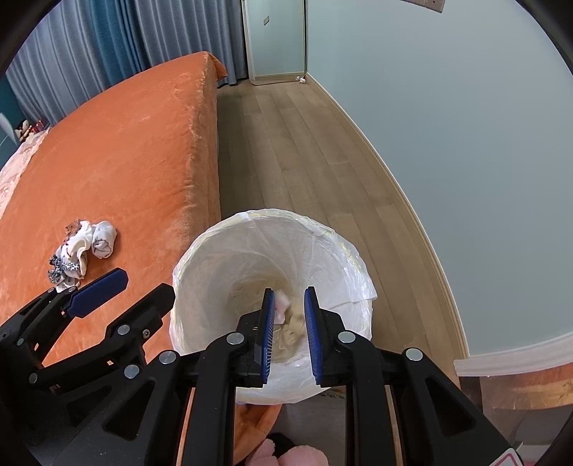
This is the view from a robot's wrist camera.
### need distance the beige knotted cloth at pixel (292, 332) to the orange bed at pixel (125, 143)
Reply in plain English.
Straight-line distance, the beige knotted cloth at pixel (292, 332) to the orange bed at pixel (125, 143): 66.9 centimeters.

### Is the gap between the camera and the white bag at pixel (343, 258) smaller than 65 centimeters? Answer yes or no.
yes

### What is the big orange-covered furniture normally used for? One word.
Sleeping

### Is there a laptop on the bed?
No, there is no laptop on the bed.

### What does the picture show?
A black gripper is held over a bin lined with a white plastic bag, beside an orange-covered bed on a wood-look floor.

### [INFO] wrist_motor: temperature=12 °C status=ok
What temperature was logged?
The logged temperature was 12 °C.

